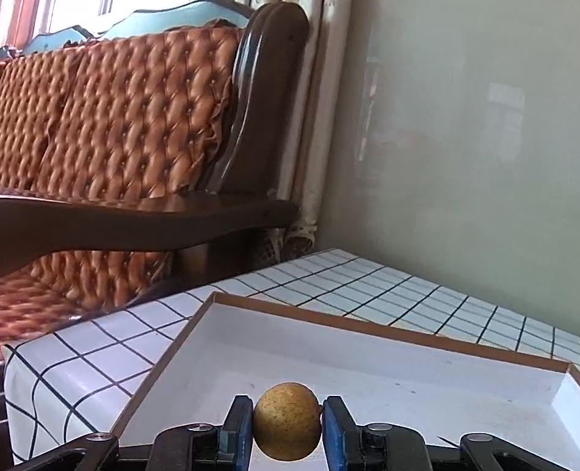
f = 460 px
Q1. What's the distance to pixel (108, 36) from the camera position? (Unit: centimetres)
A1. Approx. 91.4 centimetres

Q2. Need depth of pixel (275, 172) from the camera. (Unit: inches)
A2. Approx. 31.0 inches

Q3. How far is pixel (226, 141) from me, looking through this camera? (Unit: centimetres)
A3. Approx. 68.5 centimetres

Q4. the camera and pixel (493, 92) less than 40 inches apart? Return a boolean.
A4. True

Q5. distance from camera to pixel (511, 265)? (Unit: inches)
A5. Approx. 25.4 inches

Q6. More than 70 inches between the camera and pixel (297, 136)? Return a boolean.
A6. False

